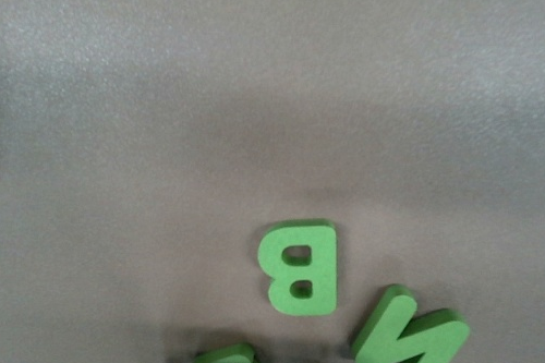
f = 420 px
How wide do my fingers need to spread to hold the green letter seen at (302, 289)? Roughly is fine.
24 mm.
